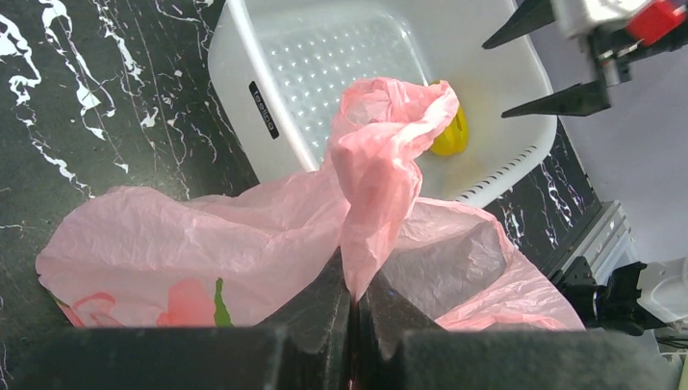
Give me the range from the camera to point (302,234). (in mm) 173 millimeters.
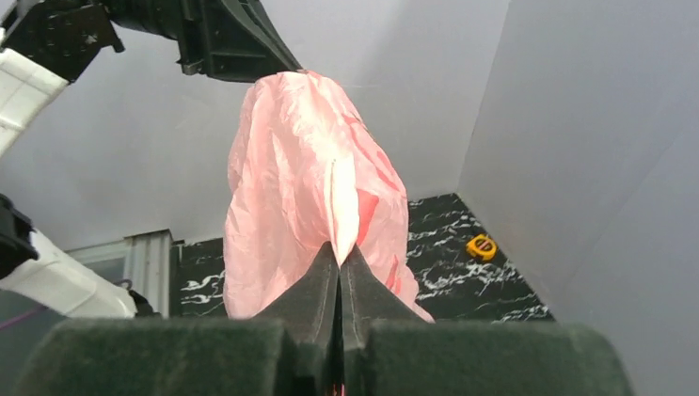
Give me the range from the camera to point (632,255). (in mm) 639 millimeters.
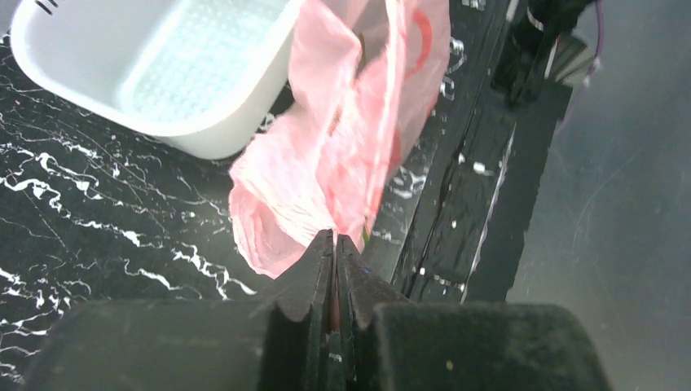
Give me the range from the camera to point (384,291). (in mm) 86 millimeters.
